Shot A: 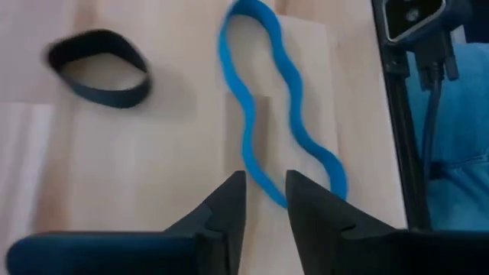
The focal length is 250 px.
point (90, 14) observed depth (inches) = 6
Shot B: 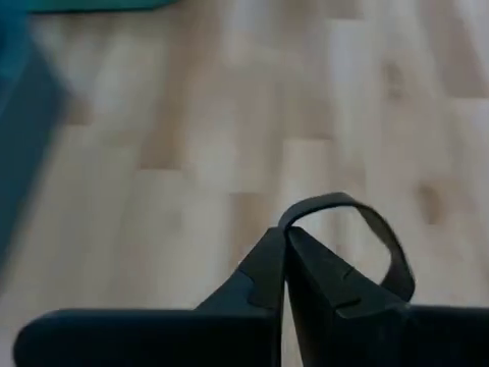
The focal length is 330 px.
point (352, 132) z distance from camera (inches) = 11
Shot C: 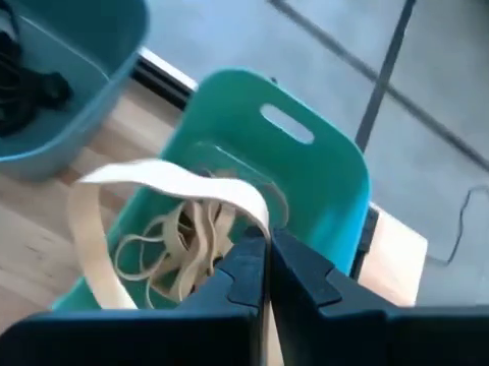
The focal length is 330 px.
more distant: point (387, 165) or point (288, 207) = point (387, 165)
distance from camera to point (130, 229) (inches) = 12
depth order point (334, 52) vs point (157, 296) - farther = point (334, 52)
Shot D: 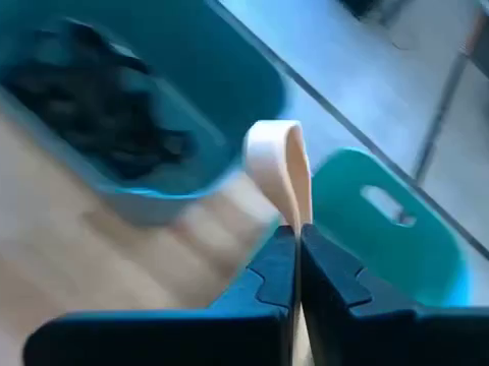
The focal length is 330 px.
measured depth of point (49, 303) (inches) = 11
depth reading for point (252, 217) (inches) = 15
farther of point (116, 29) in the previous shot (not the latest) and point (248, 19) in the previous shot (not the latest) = point (248, 19) in the previous shot (not the latest)
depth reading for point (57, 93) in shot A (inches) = 5
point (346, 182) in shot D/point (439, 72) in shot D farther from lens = point (439, 72) in shot D
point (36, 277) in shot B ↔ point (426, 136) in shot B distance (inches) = 12
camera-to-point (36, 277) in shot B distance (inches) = 9
